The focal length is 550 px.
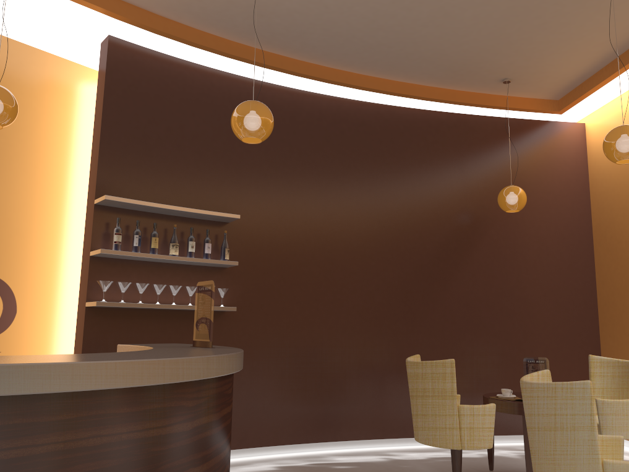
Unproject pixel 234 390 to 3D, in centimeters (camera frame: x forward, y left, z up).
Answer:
(519, 76, -146)

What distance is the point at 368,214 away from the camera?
239 inches

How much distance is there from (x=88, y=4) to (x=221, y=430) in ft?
12.2

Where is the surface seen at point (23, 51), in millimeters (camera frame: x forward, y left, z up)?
(5101, 2702, 1719)

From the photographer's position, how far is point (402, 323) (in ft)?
19.6

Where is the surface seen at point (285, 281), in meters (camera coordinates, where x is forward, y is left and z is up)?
(5.60, 0.30, -0.47)

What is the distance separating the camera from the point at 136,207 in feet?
15.7

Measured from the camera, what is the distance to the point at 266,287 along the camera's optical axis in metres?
5.50

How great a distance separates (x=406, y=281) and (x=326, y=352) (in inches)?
47.8

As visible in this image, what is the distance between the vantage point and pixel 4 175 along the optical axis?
487 cm

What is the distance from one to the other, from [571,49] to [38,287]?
5592 mm

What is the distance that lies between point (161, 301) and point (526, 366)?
3.26m

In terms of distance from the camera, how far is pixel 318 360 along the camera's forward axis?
5619 mm

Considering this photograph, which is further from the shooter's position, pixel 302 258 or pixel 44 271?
pixel 302 258

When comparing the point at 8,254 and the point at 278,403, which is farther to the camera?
the point at 278,403

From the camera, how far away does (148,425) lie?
7.09 feet

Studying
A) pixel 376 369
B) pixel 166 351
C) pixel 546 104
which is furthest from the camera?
pixel 546 104

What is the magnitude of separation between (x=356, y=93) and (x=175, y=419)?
15.5 ft

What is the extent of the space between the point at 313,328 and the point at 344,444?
1255 mm

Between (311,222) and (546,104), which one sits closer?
(311,222)

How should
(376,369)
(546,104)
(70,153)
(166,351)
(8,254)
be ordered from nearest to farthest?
(166,351) < (8,254) < (70,153) < (376,369) < (546,104)

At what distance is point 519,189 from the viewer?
5796mm

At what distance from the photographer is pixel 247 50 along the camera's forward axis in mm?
5466
